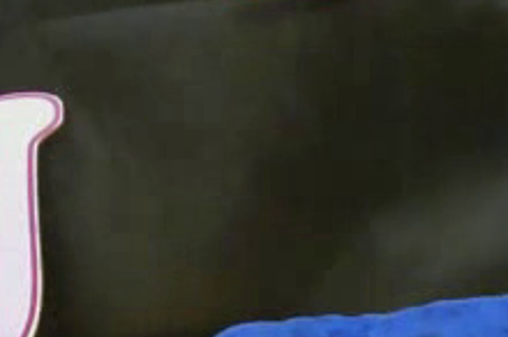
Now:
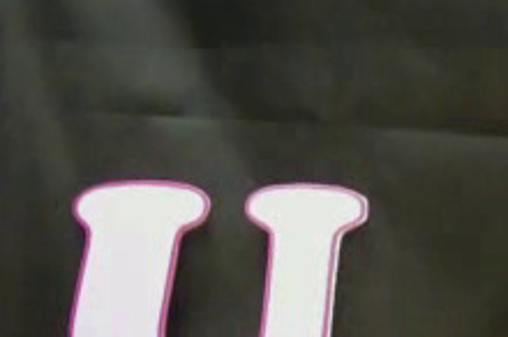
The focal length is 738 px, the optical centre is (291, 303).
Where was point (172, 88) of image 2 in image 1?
out of view
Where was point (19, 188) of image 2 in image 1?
out of view
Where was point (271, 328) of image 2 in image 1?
out of view
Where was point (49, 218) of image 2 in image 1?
out of view
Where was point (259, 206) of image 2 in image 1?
out of view
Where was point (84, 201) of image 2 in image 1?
out of view
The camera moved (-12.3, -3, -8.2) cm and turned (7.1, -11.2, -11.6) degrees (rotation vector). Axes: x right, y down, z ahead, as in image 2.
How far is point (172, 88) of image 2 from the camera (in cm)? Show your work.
Match in image 1: out of view, so can't triangulate
Estimated depth ≈ 76.7 cm
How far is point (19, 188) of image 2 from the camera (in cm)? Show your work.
Match in image 1: out of view, so can't triangulate
Estimated depth ≈ 74.6 cm
